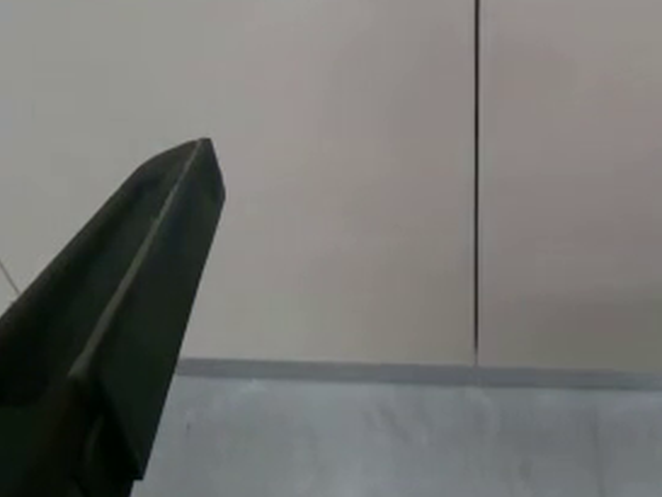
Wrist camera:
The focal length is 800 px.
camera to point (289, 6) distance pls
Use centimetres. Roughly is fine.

44 cm

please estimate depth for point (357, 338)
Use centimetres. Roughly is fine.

66 cm

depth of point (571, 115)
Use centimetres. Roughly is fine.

44 cm

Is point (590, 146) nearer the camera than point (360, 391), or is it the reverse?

Point (590, 146)

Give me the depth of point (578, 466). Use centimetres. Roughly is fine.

69 cm

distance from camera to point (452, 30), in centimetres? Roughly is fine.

42 cm

